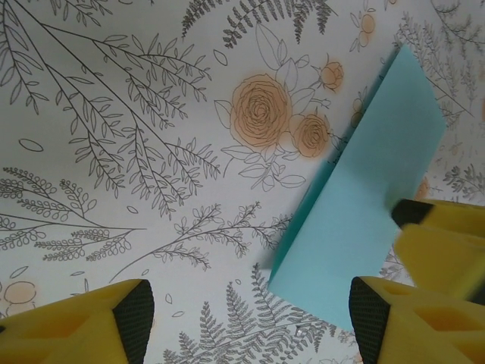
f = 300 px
the blue paper located at (342, 243) offset left or right of the fingertips: Right 6.6 cm
sideways and up-down end effector shift to the paper sheet located at (115, 106): Left 5.7 cm, up 4.6 cm
fingertip approach offset of the paper sheet located at (115, 106): 5.7 cm
